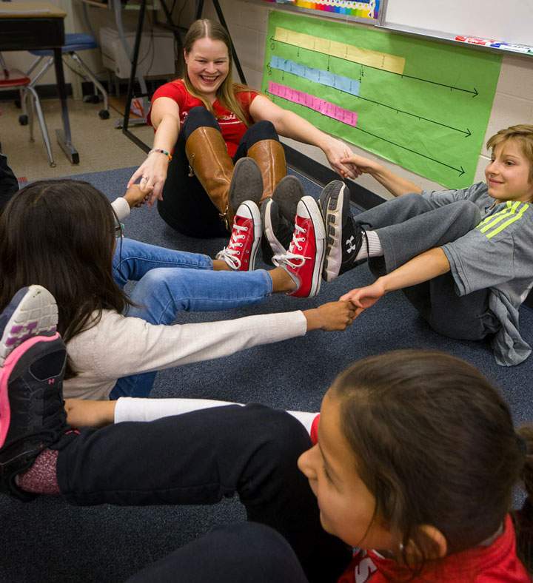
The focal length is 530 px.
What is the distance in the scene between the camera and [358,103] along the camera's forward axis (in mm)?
2496

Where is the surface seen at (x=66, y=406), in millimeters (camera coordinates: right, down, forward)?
(-373, 215, 993)

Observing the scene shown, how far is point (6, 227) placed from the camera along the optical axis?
97cm

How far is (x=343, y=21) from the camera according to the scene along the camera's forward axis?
8.06 feet

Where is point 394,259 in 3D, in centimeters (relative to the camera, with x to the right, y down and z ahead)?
(36, -9, 147)

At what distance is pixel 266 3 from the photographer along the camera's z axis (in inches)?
116

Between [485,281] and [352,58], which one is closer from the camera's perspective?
[485,281]

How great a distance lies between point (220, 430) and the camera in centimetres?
81

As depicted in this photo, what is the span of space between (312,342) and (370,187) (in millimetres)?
1200

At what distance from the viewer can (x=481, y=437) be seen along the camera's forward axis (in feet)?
1.74

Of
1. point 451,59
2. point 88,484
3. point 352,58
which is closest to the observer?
point 88,484

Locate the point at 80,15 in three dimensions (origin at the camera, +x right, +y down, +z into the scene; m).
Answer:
(-1.42, -2.11, 4.07)

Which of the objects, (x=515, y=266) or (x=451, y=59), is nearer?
(x=515, y=266)

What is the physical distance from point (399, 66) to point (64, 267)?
5.85ft

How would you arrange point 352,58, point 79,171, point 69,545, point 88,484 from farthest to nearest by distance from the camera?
point 79,171, point 352,58, point 69,545, point 88,484

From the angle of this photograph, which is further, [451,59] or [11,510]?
[451,59]

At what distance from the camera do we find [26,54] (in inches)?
156

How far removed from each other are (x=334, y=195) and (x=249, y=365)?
0.54m

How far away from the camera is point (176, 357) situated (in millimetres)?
1067

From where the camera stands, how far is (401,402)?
0.55m

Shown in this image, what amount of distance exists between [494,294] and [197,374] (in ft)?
2.87

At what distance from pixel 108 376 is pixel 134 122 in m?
3.05

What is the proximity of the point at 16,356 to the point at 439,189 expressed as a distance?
1824 mm
